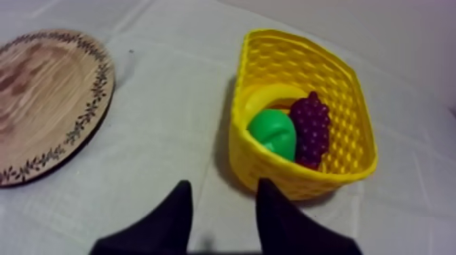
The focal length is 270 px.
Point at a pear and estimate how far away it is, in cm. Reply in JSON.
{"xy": [273, 132], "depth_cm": 31.2}
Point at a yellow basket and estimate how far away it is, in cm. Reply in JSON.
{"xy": [272, 169], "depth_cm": 24.4}
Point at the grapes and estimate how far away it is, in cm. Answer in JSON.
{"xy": [312, 129], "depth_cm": 34.8}
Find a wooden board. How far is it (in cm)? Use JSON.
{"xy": [41, 102], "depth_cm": 30.1}
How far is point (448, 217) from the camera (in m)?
0.39
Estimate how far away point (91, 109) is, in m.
0.31
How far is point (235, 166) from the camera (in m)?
0.30
